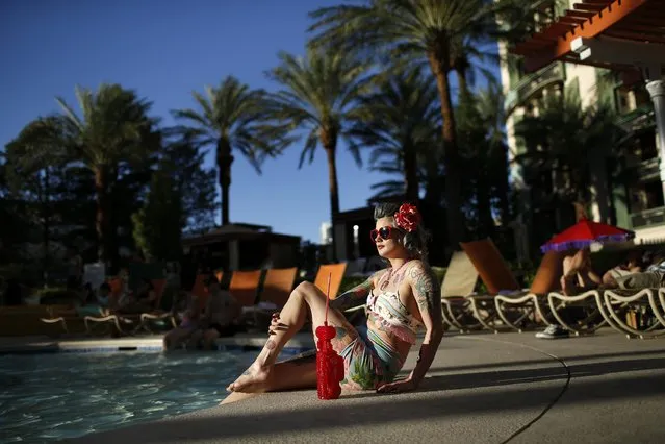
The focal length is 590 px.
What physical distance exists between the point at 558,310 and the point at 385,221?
5.09 m

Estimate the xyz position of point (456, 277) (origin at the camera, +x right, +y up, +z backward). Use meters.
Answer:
(2.14, -0.96, -10.25)

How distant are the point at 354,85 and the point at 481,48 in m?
5.44

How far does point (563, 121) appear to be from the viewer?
25.8 m

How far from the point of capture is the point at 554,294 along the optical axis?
6.57 metres

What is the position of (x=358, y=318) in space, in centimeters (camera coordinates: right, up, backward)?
(40, -147, -904)

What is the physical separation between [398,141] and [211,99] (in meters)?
9.99

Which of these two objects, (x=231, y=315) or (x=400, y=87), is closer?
(x=231, y=315)

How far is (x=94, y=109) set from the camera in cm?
2739

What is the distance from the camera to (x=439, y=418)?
8.14ft

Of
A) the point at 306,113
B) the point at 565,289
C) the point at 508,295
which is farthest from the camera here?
the point at 306,113

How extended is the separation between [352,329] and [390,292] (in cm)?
28

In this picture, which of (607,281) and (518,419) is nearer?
(518,419)

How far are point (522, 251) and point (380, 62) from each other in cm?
1385

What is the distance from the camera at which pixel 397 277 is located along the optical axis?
3111mm

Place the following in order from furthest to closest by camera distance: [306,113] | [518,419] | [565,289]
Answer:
[306,113], [565,289], [518,419]

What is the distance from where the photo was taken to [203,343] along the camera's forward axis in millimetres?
9125

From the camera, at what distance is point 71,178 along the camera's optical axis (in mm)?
38906

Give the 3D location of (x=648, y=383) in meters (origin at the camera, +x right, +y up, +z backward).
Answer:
(1.58, -0.80, -2.96)

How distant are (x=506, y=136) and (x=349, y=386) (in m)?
32.6

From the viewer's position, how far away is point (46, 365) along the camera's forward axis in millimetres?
8234

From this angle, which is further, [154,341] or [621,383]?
[154,341]

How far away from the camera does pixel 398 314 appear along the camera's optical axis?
3.10 metres
